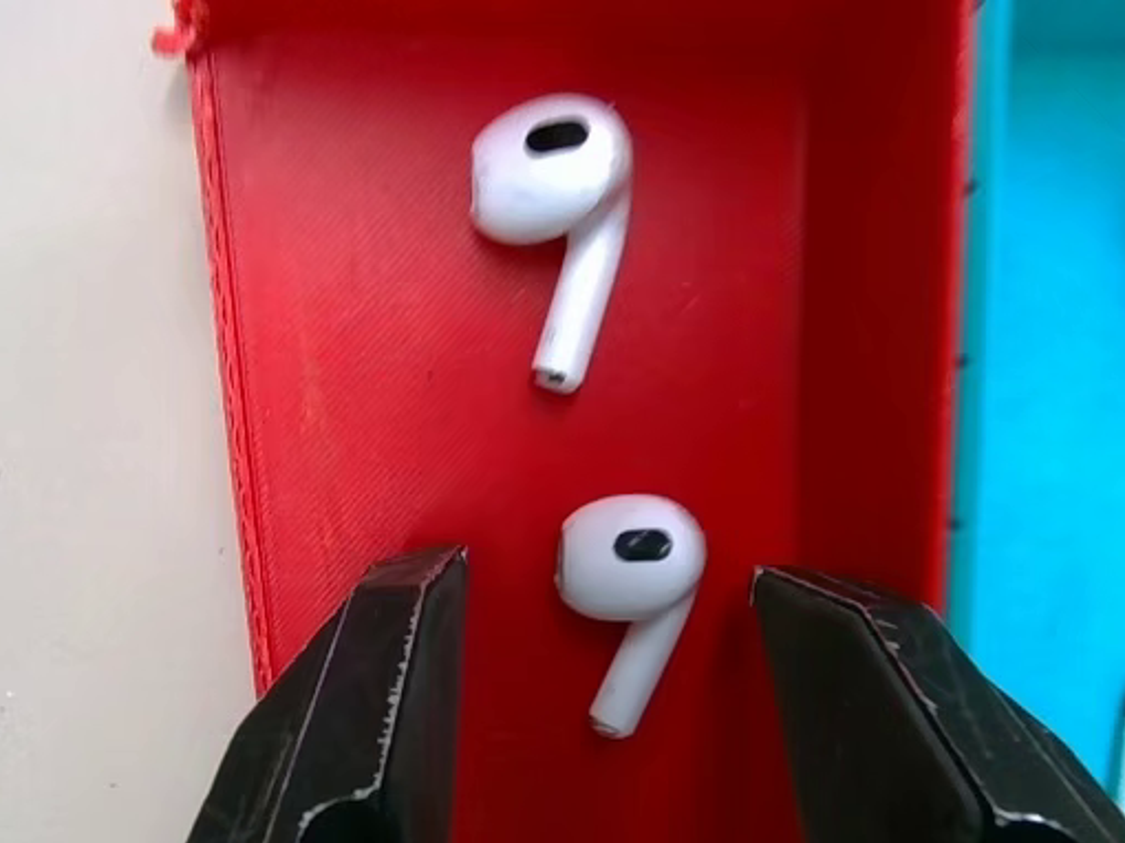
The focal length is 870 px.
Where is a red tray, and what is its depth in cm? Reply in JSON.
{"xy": [766, 387], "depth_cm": 10.9}
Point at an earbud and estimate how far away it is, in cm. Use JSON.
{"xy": [634, 550], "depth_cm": 9.8}
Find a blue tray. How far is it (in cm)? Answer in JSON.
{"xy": [1115, 484], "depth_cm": 12.0}
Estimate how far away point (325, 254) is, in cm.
10.0
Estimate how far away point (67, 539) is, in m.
0.10
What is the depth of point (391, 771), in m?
0.06
